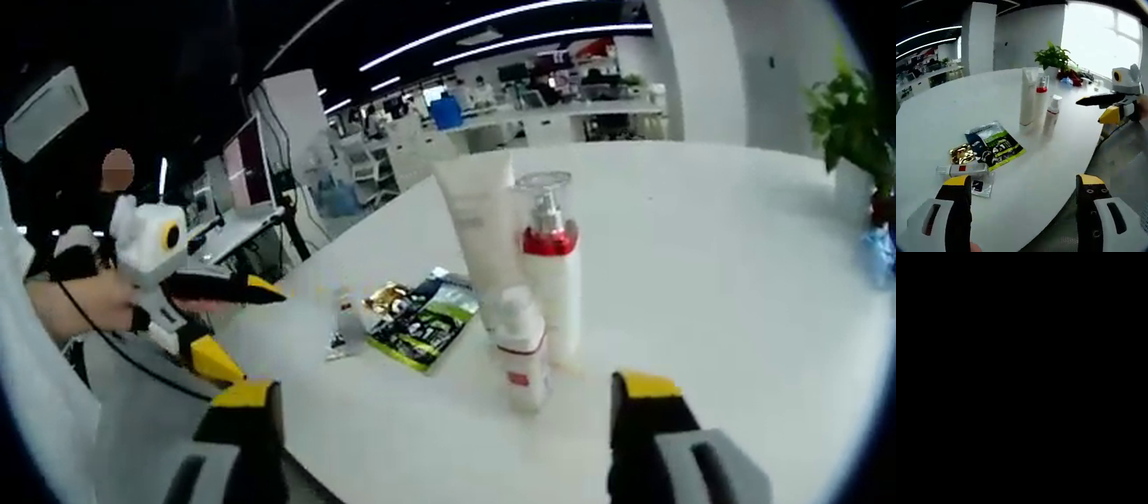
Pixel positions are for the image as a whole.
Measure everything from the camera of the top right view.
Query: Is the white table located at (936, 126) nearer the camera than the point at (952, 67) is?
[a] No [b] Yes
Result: b
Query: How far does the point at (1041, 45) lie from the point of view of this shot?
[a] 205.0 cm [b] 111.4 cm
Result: a
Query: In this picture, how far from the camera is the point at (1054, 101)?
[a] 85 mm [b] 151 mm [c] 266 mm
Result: c
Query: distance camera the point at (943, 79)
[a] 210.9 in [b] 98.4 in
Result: b
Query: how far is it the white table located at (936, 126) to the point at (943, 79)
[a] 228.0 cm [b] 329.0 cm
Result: b
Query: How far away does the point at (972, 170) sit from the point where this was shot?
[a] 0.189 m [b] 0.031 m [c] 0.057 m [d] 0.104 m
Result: a
